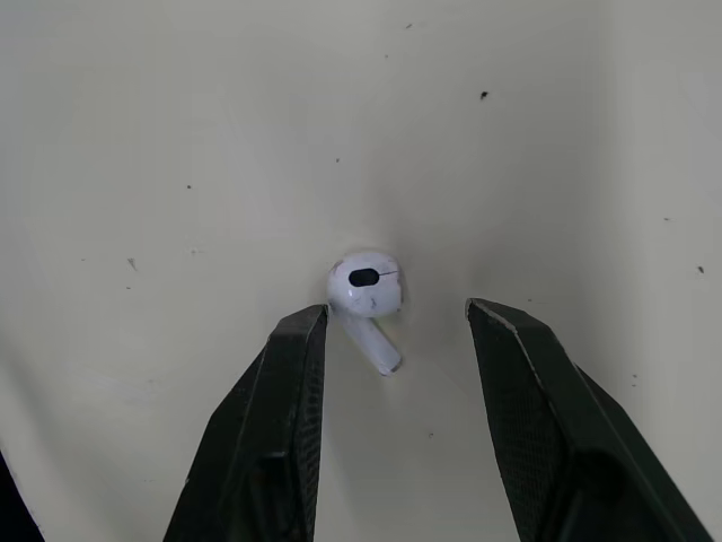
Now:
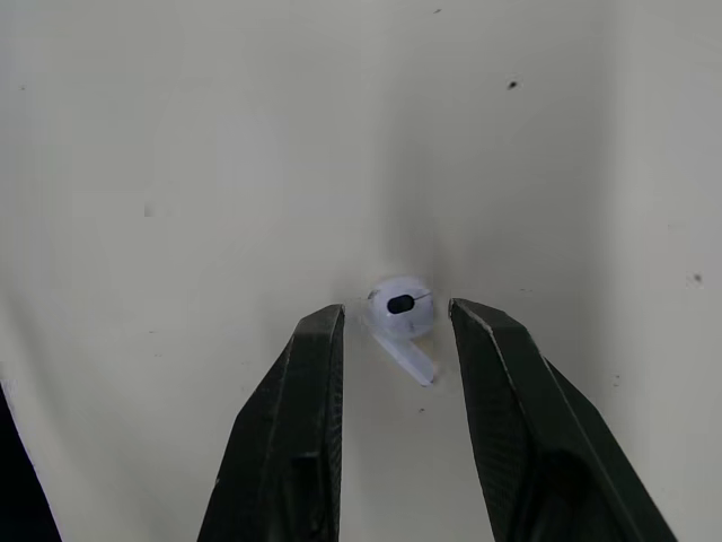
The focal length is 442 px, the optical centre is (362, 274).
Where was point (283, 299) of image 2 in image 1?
[266, 309]
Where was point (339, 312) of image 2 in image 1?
[320, 312]
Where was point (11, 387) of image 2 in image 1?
[0, 433]
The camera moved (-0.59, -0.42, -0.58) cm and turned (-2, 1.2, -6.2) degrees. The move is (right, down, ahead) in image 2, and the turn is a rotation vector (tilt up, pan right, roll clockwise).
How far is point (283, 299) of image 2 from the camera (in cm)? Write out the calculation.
In image 1: (266, 309)
Lens distortion: small
With the camera's turn undone = (266, 309) rotated by (2, -1.2, 6.2) degrees = (254, 283)
Parallax in x = 254 − 283 = -29 px
Pixels from centre = 254 − 362 = -108 px
Depth = (focal length × move right − pixels from centre × move ahead) ÷ parallax = (442 × (-0.59) − (-108) × (-0.58)) ÷ (-29) = (-260.78 − 62.64) ÷ (-29) = -323.42 ÷ (-29) = 11.2 cm
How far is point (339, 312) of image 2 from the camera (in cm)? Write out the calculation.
In image 1: (320, 312)
Lens distortion: small
With the camera's turn undone = (320, 312) rotated by (2, -1.2, 6.2) degrees = (308, 291)
Parallax in x = 308 − 339 = -31 px
Pixels from centre = 308 − 362 = -54 px
Depth = (focal length × move right − pixels from centre × move ahead) ÷ parallax = (442 × (-0.59) − (-54) × (-0.58)) ÷ (-31) = (-260.78 − 31.32) ÷ (-31) = -292.1 ÷ (-31) = 9.4 cm
